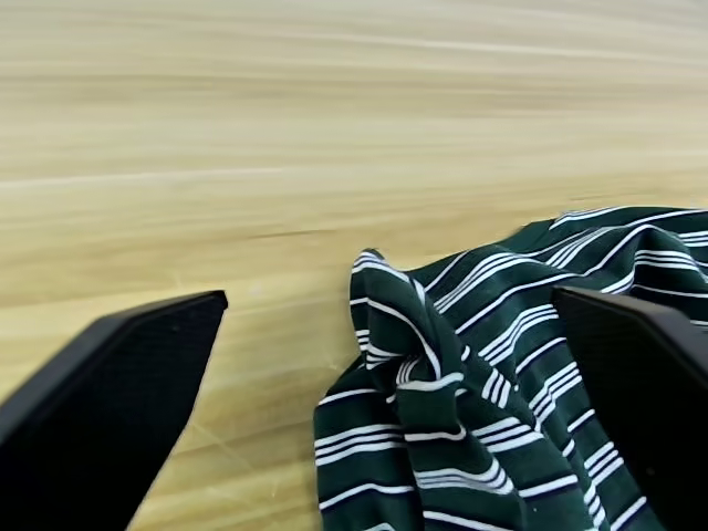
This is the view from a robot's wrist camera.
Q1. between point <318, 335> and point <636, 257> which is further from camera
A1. point <636, 257>

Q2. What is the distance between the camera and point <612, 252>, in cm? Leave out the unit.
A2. 19.5

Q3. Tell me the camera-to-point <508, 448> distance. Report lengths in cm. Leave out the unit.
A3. 13.5

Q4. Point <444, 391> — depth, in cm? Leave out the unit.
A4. 13.2

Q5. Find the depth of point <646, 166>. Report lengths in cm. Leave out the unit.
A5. 28.0

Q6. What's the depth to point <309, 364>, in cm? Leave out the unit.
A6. 16.0

